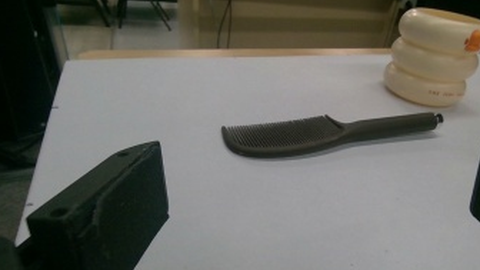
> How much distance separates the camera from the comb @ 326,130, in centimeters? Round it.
It's roughly 28 cm from the lens.
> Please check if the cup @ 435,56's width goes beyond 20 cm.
no
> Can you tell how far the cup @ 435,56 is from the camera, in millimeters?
About 349 mm from the camera.
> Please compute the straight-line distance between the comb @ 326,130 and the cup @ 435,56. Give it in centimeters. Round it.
About 17 cm apart.
